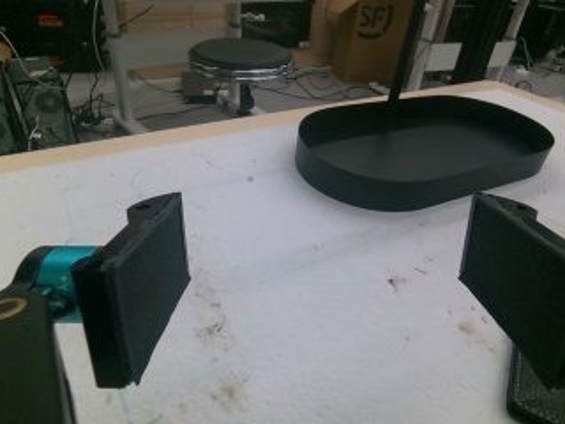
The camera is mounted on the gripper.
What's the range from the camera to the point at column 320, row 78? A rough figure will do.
2.75 m
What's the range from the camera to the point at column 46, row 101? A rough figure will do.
1.37 m
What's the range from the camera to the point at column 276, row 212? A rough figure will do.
0.31 m
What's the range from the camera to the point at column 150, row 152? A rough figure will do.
0.37 m
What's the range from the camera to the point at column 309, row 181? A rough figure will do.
0.34 m
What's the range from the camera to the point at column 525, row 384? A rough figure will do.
0.19 m
